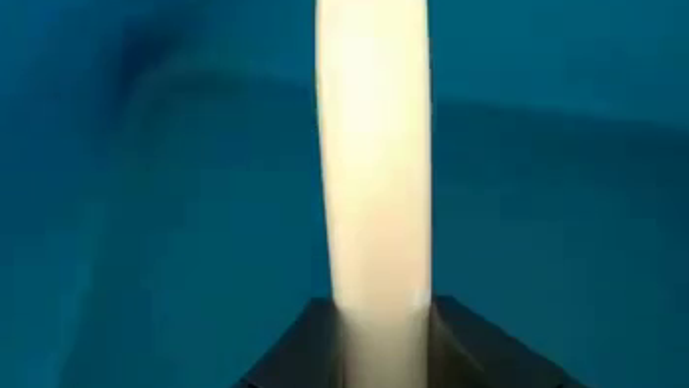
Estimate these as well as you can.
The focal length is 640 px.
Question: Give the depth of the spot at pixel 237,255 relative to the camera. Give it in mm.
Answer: ~154 mm

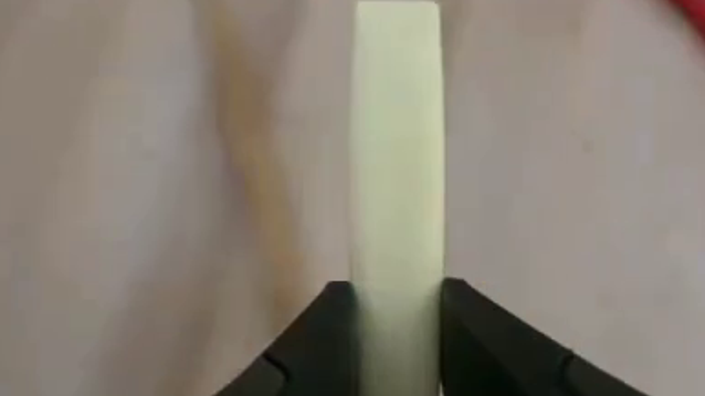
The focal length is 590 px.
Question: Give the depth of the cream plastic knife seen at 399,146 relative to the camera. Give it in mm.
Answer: ~122 mm

